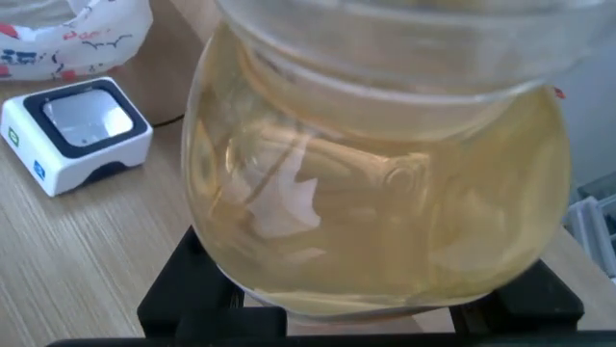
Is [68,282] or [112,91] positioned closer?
[68,282]

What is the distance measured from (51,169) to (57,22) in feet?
0.945

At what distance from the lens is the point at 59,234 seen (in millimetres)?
328

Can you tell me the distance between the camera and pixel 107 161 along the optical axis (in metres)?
0.349

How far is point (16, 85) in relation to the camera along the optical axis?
367 mm

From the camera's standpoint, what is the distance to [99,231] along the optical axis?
1.157 feet

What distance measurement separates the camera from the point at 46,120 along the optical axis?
0.326m

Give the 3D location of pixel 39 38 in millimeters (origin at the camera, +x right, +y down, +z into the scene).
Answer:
(-292, -143, 343)

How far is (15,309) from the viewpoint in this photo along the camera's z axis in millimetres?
276

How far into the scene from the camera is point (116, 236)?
1.181 ft

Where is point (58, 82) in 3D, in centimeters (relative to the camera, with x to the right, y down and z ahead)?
(-31.2, -10.9, 39.4)

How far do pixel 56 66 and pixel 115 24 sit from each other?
3.62 inches

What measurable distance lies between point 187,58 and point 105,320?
49.0 cm

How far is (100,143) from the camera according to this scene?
1.117 ft

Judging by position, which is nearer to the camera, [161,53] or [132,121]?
[132,121]

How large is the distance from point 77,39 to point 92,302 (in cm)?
30.0

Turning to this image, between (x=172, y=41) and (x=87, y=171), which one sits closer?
(x=87, y=171)

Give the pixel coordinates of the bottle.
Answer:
(376,173)
